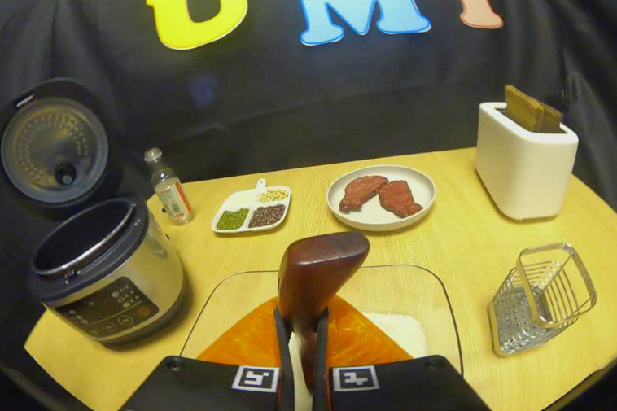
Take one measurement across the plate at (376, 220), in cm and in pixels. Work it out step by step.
Real size: about 20.7 cm
Edge pixels: (326, 198), (434, 198)
Apparent size = 434 - 326 = 108 px
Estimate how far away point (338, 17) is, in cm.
57.3
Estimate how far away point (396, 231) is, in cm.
40.0
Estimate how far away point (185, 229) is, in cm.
53.8
